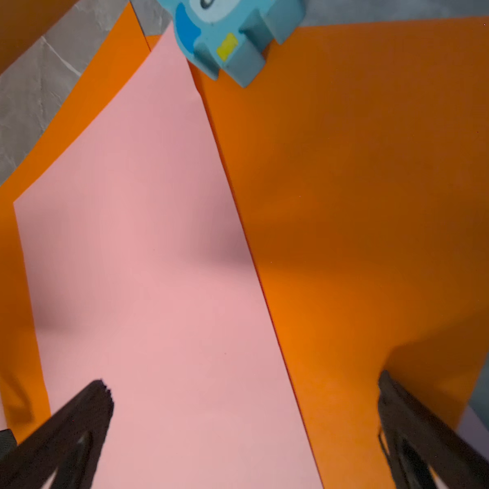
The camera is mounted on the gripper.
> Figure out the three-component gripper-frame offset to the small blue owl block at (232, 34). In millimetres, please. Positive means right and down and forward.
[-6, -108, 74]
> What left-right and up-down translation of the end effector aligns it with the pink sheet at (135, 254), leaving depth alone? In millimetres, please. Use signs: + is right and down.
[-67, -5]
> Looking down the gripper's axis, how far ahead of the tips is the pink sheet at (135, 254)? In millimetres, please.
83
